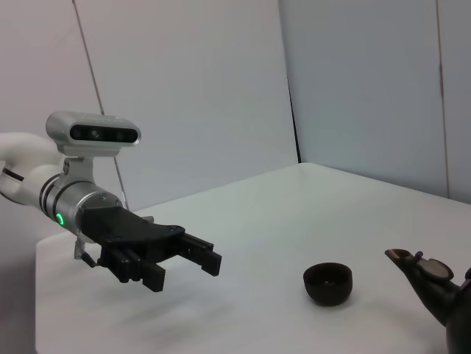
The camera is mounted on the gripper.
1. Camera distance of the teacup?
48.5 centimeters
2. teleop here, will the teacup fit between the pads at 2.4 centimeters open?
no
